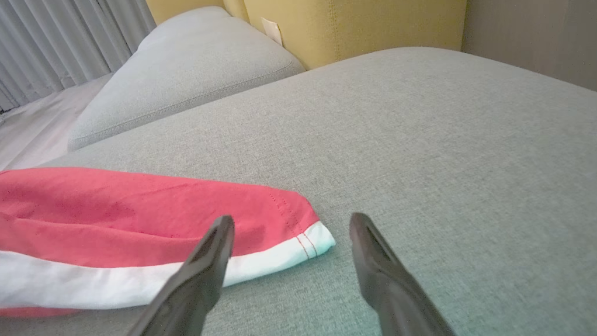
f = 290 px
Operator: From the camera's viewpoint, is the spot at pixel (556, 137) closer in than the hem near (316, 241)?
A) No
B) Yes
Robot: A)
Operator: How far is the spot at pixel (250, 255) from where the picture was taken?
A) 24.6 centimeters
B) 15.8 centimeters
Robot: B)
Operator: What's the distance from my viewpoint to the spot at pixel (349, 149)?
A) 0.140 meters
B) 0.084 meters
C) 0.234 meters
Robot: C)
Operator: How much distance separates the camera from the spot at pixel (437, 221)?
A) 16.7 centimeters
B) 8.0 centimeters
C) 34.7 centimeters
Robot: A)
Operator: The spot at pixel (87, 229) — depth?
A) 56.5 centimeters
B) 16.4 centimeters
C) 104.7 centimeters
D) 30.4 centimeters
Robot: B)
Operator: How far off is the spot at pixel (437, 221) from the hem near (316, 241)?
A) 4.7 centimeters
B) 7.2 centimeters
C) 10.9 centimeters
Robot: B)
